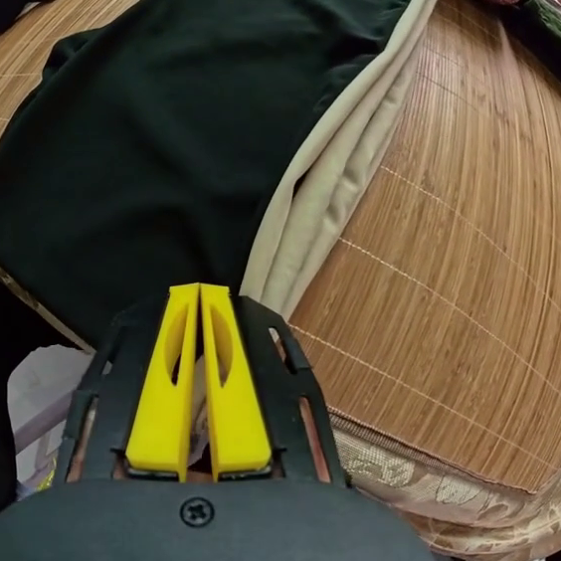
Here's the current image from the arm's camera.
**Question:** How far is the spot at pixel (404, 415) from me, looking through this camera?
**Answer:** 162 mm

**Question:** Now find how far the spot at pixel (366, 429) is from the spot at pixel (331, 123).
**Answer:** 172 mm

**Question:** Depth to the spot at pixel (374, 74), please.
**Answer:** 142 mm

**Question:** Can you tell me which is farther away, the spot at pixel (243, 176) or the spot at pixel (331, 123)?
**Answer:** the spot at pixel (243, 176)

